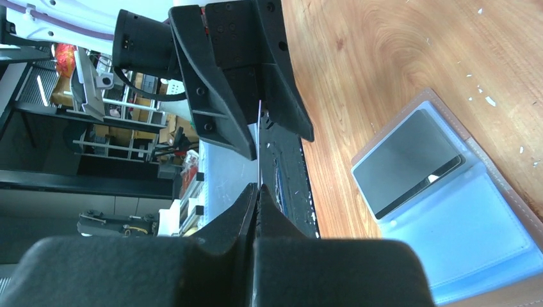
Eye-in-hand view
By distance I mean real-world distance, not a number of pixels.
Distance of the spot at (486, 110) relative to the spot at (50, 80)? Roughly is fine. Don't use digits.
Four hundred seventy-seven centimetres
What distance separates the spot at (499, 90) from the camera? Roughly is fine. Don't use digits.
Eighteen centimetres
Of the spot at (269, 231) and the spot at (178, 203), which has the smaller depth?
The spot at (269, 231)
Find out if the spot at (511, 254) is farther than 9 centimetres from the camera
Yes
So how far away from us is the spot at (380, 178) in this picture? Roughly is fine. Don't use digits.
Twenty-four centimetres
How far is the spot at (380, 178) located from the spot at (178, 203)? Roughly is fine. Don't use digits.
Ninety-five centimetres
